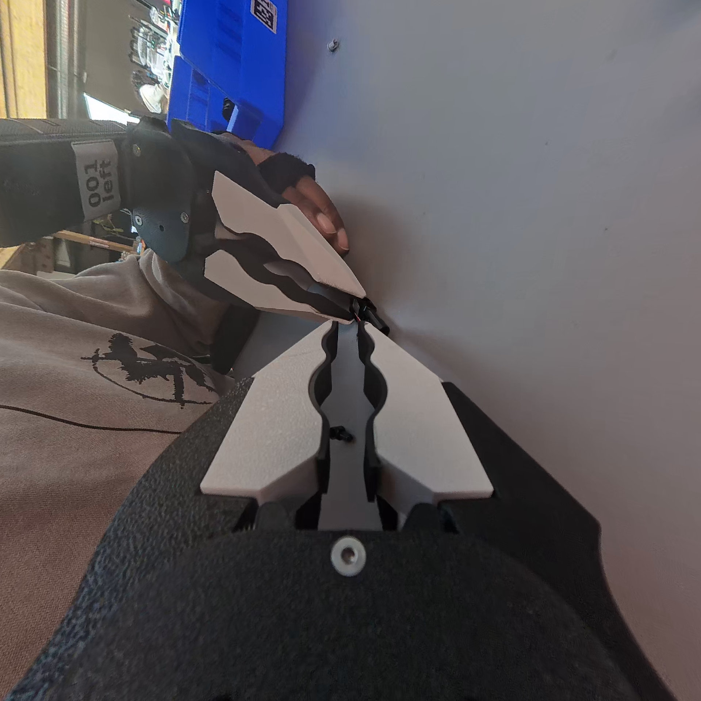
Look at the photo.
does the spot at <405, 77> sit closer to the lens than the spot at <459, 483> does
(yes/no)
No.
What depth would a depth sensor at the camera report for the spot at <690, 591> (mm)?
Roughly 68 mm.
At what distance from the camera does the spot at <215, 554> appear (mm)?
50 mm, roughly.
Answer this for the image: the spot at <115, 57> closer to the camera than the spot at <690, 416>? (yes/no)
No.
What's the distance to the spot at <397, 215> from the camera position (mm)?
The depth is 163 mm.
